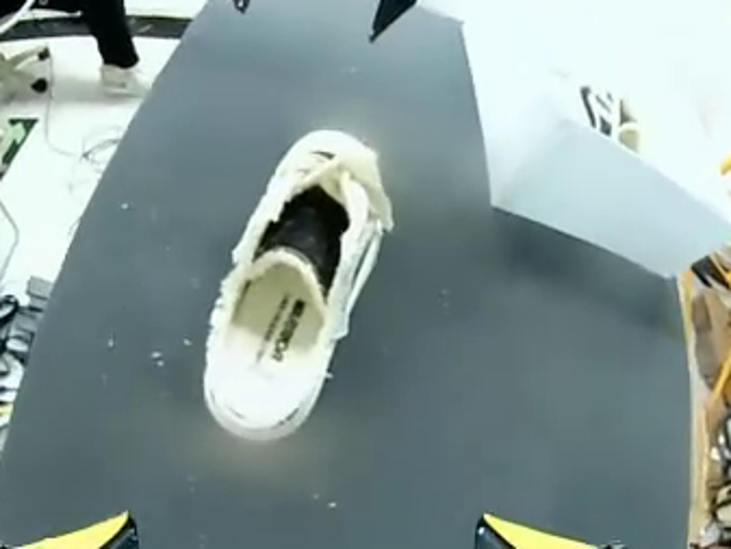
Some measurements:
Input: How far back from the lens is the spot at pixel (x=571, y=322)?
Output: 43.0 centimeters
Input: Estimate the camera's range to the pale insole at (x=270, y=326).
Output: 30.7 centimeters
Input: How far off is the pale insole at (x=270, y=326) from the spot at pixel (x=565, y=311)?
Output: 29.6 centimeters
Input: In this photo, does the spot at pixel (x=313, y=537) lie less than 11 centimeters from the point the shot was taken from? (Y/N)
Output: N
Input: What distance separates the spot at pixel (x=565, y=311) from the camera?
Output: 43.3 centimeters
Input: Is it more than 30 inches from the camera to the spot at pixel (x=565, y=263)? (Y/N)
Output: N
